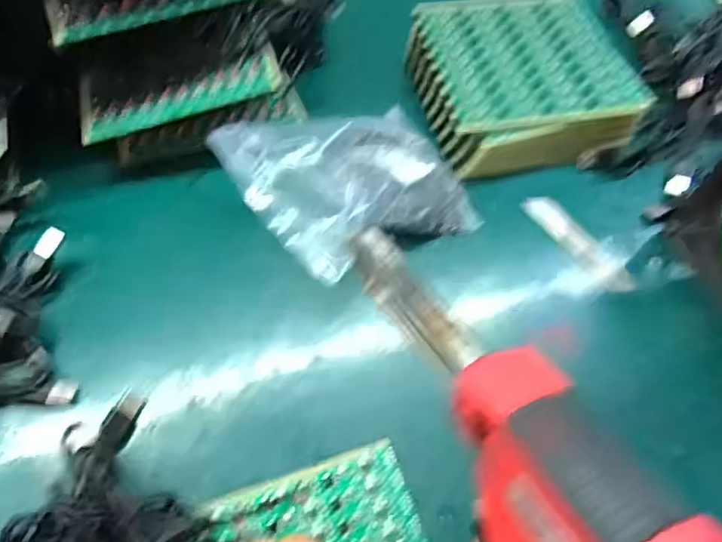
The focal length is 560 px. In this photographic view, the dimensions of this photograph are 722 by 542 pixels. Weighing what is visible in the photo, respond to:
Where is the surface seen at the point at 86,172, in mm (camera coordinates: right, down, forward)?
(-208, -75, 428)

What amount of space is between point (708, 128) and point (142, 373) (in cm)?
47.7

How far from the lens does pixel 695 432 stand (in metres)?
0.366

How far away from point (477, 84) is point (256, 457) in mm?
323

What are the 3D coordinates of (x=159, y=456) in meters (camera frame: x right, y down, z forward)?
(-0.120, 0.110, 0.335)

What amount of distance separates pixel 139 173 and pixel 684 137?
1.457 feet

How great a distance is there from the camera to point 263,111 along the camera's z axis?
0.461 metres

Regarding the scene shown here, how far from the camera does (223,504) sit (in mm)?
321

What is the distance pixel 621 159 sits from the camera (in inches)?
18.34

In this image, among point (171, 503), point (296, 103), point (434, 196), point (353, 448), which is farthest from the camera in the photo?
point (296, 103)

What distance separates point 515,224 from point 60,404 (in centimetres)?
33.7

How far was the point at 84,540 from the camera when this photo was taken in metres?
0.283

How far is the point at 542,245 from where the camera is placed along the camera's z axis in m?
0.426

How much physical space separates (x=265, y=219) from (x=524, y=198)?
0.207m

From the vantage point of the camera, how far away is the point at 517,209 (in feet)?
1.448

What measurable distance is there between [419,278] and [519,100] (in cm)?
16.6

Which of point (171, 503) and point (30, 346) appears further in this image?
point (30, 346)

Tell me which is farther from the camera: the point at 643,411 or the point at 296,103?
the point at 296,103

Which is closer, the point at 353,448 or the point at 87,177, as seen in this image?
the point at 353,448

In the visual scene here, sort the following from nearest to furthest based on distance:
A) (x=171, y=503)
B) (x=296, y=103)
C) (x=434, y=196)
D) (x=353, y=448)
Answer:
(x=171, y=503) → (x=353, y=448) → (x=434, y=196) → (x=296, y=103)

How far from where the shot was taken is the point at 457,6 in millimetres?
492

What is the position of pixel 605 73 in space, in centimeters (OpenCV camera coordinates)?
(20.1, -16.2, 46.5)

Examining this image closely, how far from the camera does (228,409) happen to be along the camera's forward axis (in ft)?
1.170
